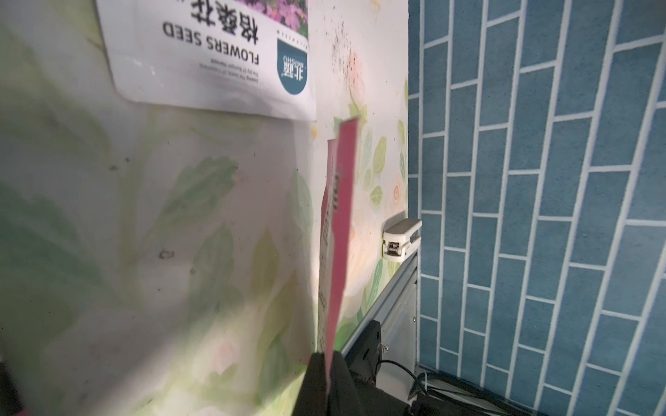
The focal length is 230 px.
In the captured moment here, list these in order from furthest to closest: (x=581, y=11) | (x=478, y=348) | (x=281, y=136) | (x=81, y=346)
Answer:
(x=478, y=348)
(x=581, y=11)
(x=281, y=136)
(x=81, y=346)

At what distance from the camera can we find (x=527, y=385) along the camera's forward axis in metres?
0.426

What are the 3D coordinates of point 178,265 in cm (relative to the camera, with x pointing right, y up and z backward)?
(-6.6, -1.8, -10.5)

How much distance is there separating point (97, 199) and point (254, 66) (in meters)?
0.090

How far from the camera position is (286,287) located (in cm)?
16.4

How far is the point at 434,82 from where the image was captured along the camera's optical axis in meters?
0.373

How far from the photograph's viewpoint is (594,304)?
13.38 inches

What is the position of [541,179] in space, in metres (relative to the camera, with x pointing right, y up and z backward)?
(0.312, 0.058, -0.335)

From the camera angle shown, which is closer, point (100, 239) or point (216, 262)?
point (100, 239)

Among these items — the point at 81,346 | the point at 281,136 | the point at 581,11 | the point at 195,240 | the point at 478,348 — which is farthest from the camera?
the point at 478,348

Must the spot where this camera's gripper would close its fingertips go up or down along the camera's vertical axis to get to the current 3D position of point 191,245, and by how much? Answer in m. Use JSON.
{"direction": "up", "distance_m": 0.041}

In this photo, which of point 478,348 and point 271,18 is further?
point 478,348

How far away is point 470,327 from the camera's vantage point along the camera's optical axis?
456mm

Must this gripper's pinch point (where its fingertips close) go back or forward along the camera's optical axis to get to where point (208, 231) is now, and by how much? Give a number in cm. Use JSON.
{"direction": "forward", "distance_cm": 1.9}

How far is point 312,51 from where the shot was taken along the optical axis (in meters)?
0.163

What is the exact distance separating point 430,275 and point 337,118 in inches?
15.24

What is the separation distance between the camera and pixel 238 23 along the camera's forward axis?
11.0 cm

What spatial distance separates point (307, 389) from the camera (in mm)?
69

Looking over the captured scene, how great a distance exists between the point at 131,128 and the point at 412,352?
0.575m

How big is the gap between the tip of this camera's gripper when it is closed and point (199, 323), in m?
0.066

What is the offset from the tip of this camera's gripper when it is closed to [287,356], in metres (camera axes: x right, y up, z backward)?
(-0.028, -0.041, -0.076)

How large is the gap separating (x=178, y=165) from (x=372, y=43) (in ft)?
0.761

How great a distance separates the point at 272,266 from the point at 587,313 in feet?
1.574

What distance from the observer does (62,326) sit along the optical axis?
0.078 m

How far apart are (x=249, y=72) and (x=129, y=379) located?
13.9 cm

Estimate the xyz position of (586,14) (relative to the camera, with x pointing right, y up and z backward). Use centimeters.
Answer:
(30.2, 22.6, -27.1)

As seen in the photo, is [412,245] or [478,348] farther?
[478,348]
